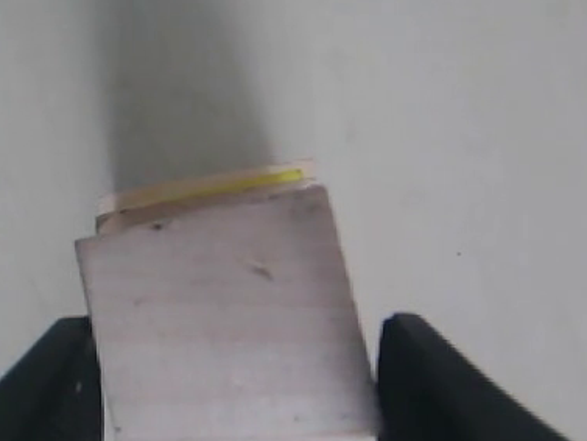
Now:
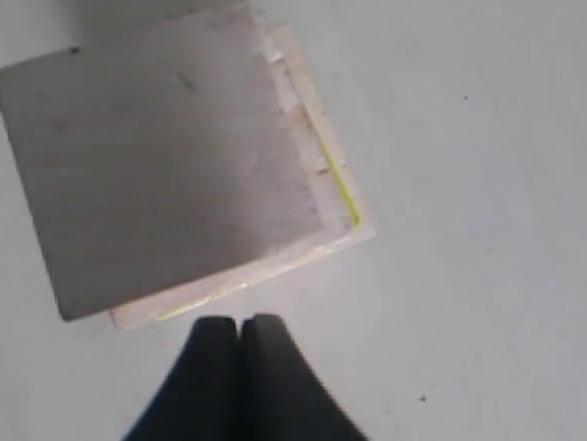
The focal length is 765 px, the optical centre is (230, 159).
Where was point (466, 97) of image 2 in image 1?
[457, 254]
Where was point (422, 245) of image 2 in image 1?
hidden
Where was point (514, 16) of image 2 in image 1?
[514, 188]
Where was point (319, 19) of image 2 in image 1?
[335, 153]
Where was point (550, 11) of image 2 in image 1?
[547, 191]
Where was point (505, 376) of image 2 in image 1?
out of view
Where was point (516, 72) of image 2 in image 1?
[507, 240]
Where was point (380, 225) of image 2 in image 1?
hidden
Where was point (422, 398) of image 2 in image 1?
out of view
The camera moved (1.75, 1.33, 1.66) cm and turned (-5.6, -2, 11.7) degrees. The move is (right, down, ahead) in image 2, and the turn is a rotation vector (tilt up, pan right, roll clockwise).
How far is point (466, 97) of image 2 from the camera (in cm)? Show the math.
Same point in image 1: (457, 254)
Lens distortion: small
Without the rotation = (457, 254) rotated by (5.6, 2, -11.7) degrees = (492, 129)
Parallax in y = 129 − 97 = 32 px
Pixels from centre = 129 − 159 = -30 px
Depth = (focal length × move down − pixels from centre × move ahead) / parallax = (765 × 1.33 − (-30) × 1.66) / 32 = (1017.45 − (-49.8)) / 32 = 1067.25 / 32 = 33.4 cm
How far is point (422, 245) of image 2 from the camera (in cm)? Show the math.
Same point in image 1: hidden, so can't triangulate
Depth ≈ 33.4 cm
